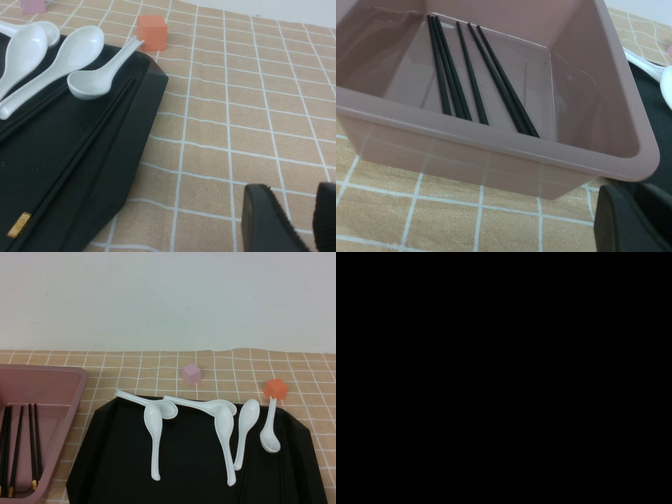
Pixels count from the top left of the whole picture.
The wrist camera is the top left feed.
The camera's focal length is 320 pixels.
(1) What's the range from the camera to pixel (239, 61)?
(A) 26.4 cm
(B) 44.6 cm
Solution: B
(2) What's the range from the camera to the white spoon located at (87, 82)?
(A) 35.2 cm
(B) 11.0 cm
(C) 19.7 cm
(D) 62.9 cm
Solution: A
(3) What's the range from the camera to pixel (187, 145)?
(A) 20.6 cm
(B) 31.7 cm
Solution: B
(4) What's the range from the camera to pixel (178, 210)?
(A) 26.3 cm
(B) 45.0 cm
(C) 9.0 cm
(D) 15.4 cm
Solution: A
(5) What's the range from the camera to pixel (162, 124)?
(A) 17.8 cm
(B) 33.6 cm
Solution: B
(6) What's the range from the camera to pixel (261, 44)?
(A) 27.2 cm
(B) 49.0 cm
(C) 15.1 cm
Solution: B
